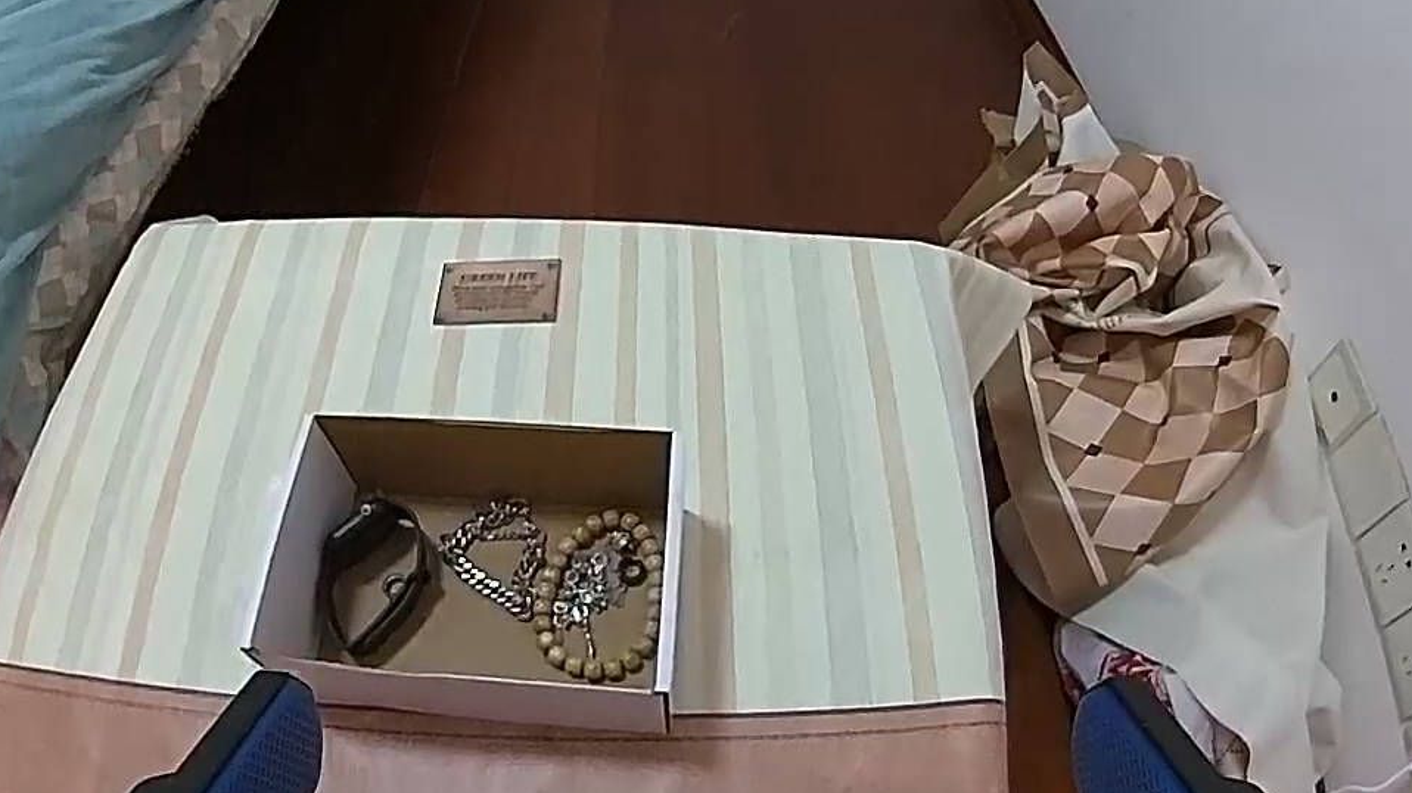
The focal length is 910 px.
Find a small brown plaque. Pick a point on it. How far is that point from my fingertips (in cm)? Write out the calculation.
Where the fingertips would meet: pixel (702, 672), depth ≈ 12.9 cm
Small brown plaque: pixel (484, 288), depth ≈ 54.1 cm
Ahead = object depth - fingertip depth = 54.1 - 12.9 = 41.2 cm
Right of the fingertips ≈ -13.0 cm
Down from the fingertips ≈ -11.8 cm
Distance = √(ahead² + right² + down²) = √(41.2² + (-13.0)² + (-11.8)²) = 44.8 cm
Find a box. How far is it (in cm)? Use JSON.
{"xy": [361, 453], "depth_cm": 42.8}
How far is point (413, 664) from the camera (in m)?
0.410
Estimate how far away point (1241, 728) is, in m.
0.604
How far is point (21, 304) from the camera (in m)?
0.514
